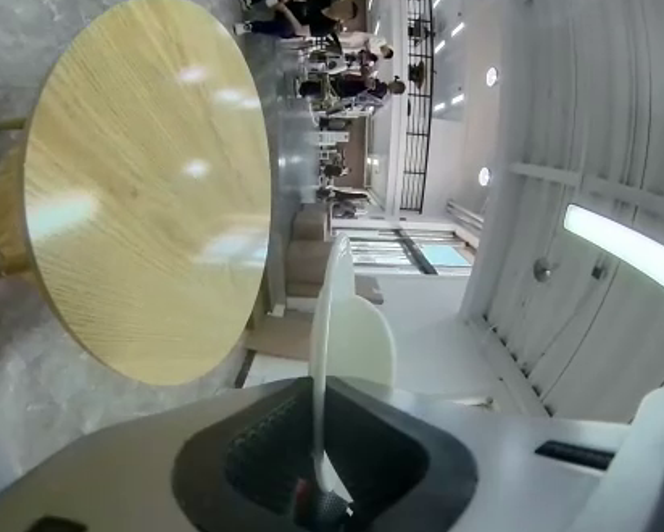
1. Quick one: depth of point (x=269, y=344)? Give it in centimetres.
I'd say 245.8 cm.
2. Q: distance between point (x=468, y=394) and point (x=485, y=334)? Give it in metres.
They're about 0.858 m apart.
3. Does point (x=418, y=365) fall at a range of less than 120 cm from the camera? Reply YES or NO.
NO.
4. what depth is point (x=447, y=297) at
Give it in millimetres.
Roughly 3409 mm.
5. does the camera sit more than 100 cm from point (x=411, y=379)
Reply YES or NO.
YES.
